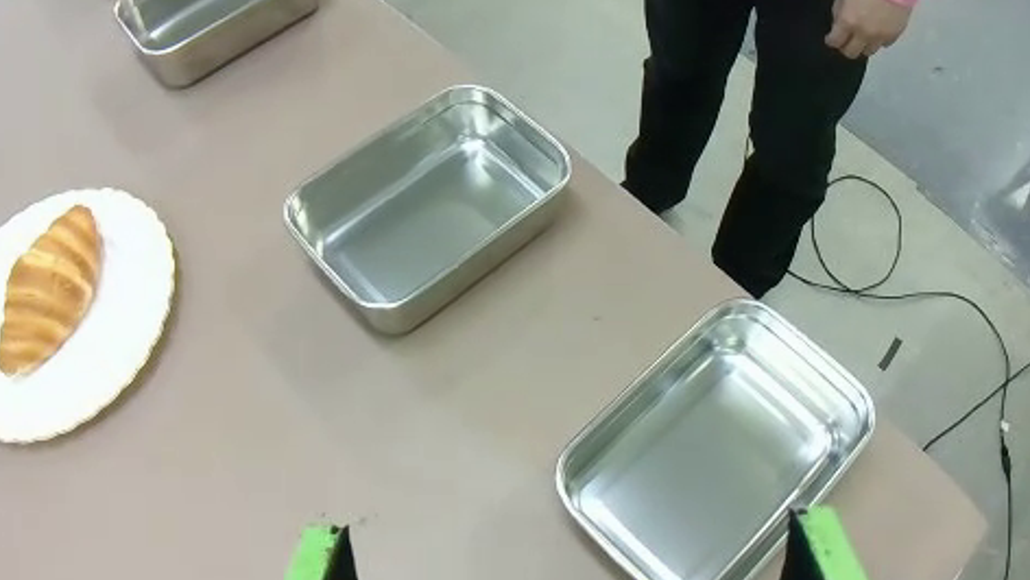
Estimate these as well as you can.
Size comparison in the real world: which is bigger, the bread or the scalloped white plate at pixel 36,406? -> scalloped white plate
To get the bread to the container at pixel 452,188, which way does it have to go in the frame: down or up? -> up
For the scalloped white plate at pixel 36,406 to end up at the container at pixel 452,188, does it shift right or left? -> right
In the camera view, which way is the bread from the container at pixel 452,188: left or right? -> left
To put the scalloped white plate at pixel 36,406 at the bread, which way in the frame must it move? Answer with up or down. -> up
